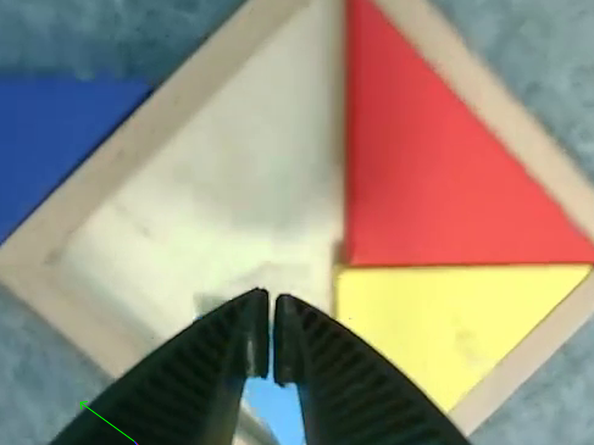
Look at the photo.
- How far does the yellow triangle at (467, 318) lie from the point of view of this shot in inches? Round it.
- 6 inches
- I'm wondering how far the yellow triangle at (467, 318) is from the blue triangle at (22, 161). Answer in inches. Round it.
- 5 inches
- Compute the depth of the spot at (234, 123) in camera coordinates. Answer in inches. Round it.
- 5 inches
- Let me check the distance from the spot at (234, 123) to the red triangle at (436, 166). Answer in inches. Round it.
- 2 inches
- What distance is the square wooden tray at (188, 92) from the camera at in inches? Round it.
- 5 inches
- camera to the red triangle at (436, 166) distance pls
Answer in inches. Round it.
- 5 inches
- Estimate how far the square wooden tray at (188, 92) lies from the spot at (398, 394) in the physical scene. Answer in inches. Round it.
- 3 inches
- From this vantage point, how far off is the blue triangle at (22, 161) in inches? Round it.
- 5 inches
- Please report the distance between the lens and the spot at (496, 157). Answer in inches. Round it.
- 5 inches
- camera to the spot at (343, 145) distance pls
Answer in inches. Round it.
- 6 inches
